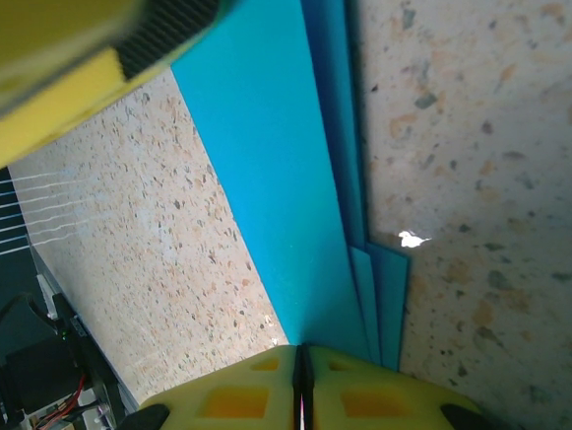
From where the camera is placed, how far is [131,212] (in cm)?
17.6

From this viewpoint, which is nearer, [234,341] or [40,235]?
[234,341]

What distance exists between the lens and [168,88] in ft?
0.380

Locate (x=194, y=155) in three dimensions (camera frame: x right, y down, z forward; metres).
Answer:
(-0.027, -0.018, 0.115)

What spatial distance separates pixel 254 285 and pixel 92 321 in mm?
309

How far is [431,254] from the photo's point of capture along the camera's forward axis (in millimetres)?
61

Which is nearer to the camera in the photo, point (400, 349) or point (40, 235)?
point (400, 349)

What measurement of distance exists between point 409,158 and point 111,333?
300 millimetres

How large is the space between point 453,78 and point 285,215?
0.143ft

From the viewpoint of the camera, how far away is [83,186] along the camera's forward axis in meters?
0.236

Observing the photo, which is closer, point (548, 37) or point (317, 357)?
point (548, 37)

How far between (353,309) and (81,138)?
0.628 feet

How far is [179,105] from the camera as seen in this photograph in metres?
0.113

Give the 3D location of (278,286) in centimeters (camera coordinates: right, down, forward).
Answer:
(-0.2, 1.8, 9.5)

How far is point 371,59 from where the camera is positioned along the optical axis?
61mm

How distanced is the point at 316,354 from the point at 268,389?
0.054 feet

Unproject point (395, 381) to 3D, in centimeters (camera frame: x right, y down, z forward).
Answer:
(2.0, 3.0, 6.9)

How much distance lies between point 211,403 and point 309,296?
3.0 cm

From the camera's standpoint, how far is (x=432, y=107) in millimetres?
55

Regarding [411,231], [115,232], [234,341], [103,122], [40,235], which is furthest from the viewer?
[40,235]

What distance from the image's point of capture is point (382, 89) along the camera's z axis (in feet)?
0.199

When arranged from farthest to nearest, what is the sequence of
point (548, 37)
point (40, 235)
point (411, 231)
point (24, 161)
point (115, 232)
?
1. point (40, 235)
2. point (24, 161)
3. point (115, 232)
4. point (411, 231)
5. point (548, 37)

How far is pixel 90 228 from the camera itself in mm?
253
